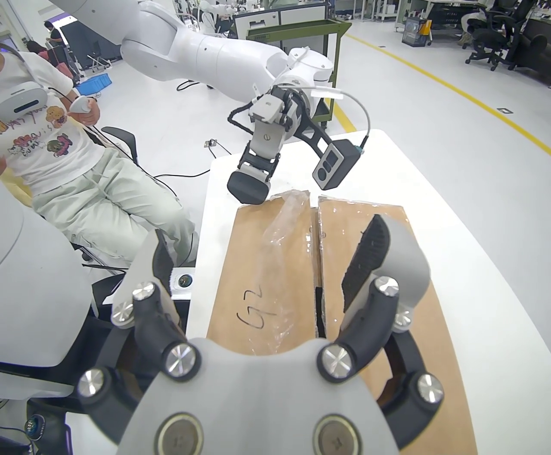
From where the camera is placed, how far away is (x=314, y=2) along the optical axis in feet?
4.429

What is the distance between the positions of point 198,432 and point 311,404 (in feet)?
0.094

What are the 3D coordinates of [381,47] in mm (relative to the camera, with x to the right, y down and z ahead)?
(1898, -2865, 3069)

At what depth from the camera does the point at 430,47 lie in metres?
2.869

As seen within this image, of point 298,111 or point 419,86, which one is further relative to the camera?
point 419,86

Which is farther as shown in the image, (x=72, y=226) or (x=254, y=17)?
(x=254, y=17)

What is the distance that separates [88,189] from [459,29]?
5.431 metres

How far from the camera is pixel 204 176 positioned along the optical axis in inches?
65.96

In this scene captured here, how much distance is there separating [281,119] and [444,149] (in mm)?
1876

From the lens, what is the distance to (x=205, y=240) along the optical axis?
516 millimetres

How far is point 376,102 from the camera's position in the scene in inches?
79.11

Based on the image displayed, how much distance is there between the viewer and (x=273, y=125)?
24.0 cm

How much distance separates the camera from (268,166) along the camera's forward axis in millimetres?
277

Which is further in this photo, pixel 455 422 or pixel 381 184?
pixel 381 184

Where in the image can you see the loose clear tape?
(285, 223)

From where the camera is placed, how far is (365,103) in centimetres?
202.8

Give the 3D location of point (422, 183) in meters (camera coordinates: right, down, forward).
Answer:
(0.389, -0.100, 0.482)

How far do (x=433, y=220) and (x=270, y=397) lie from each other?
519 millimetres
